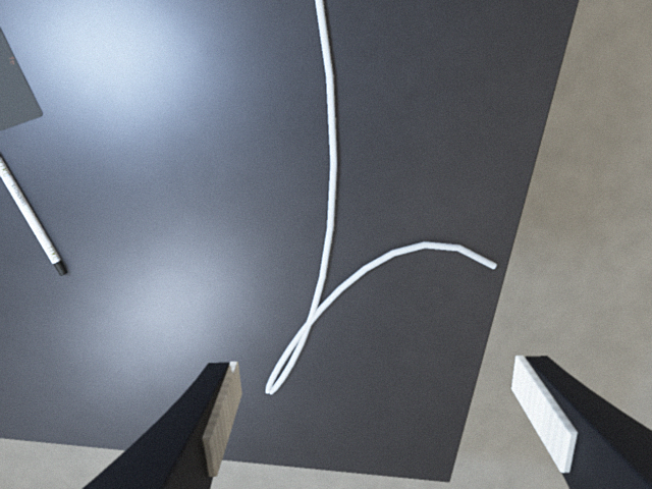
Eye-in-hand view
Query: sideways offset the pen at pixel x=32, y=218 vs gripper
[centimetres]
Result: left by 30.1 centimetres
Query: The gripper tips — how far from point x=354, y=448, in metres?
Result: around 0.432 metres
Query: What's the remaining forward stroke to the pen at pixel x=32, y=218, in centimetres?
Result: around 28.9 centimetres
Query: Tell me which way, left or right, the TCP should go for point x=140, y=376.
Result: left
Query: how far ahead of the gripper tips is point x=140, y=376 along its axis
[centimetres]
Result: around 29.3 centimetres
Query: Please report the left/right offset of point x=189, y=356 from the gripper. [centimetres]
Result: left by 16.7 centimetres
